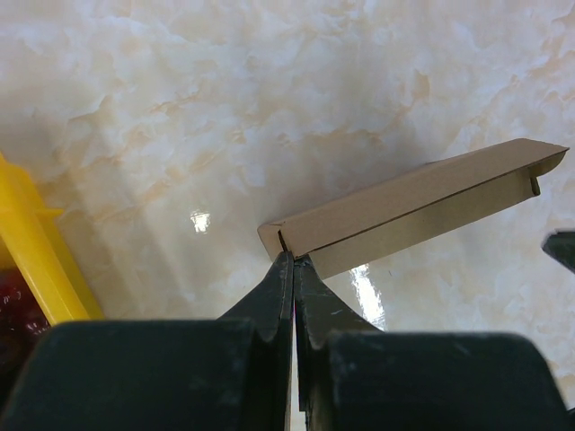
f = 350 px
Still short of the box at pixel (442, 197) after the jaws advance 3 cm straight ahead?
Answer: No
Tell me the sideways distance I'd have to cover to line up with the yellow plastic tray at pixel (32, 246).
Answer: 11.4 cm left
Let me know the depth of the yellow plastic tray.
Answer: 15.1 cm
With respect to the gripper, is the box at pixel (442, 197) located on the left or on the right?
Answer: Right
